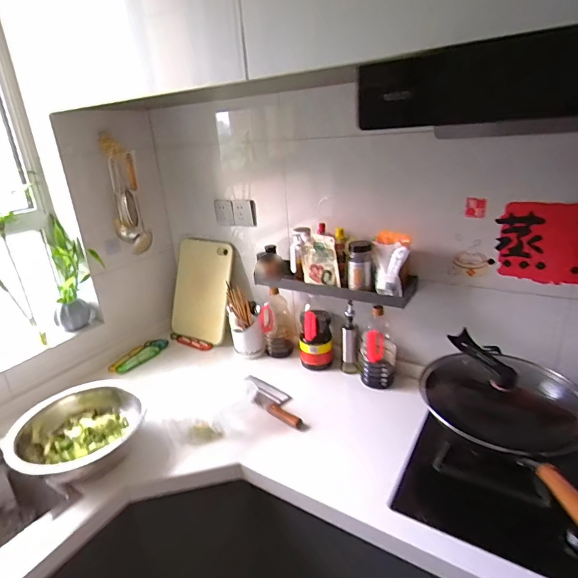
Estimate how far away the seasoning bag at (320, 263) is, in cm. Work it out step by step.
Edge pixels: (316, 233), (322, 285)
Actual size ≈ 15.6 cm
Apparent size = √((322 - 316)² + (285 - 233)²) = 52 px
Focal length ≈ 390 px
Depth = focal length × actual size / apparent size = 390 × 15.6 / 52 = 117.0 cm
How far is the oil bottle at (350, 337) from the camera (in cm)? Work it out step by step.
Edge pixels: (350, 300), (349, 374)
Actual size ≈ 23.9 cm
Apparent size = √((350 - 349)² + (374 - 300)²) = 74 px
Depth = focal length × actual size / apparent size = 390 × 23.9 / 74 = 126.0 cm
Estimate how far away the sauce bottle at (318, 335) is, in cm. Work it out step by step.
Edge pixels: (316, 310), (315, 370)
Actual size ≈ 20.3 cm
Apparent size = √((316 - 315)² + (370 - 310)²) = 60 px
Depth = focal length × actual size / apparent size = 390 × 20.3 / 60 = 131.9 cm
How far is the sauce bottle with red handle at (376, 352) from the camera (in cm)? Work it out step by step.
Edge pixels: (378, 305), (378, 389)
Actual size ≈ 25.7 cm
Apparent size = 389 - 305 = 84 px
Depth = focal length × actual size / apparent size = 390 × 25.7 / 84 = 119.3 cm
